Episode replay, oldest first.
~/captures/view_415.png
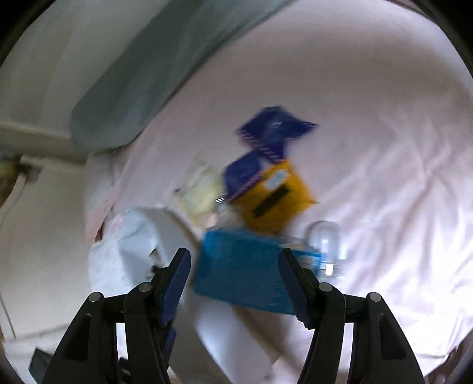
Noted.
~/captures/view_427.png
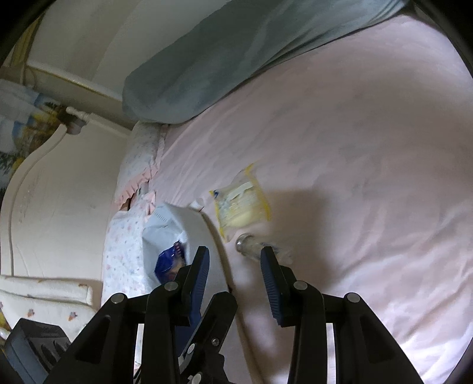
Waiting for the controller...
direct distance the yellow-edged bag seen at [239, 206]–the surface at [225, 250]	9 cm
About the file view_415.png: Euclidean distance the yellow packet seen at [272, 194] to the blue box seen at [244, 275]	11 cm
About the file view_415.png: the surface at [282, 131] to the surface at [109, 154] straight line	91 cm
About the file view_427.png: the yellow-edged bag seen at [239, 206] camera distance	25 cm
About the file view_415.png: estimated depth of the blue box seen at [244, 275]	13 cm
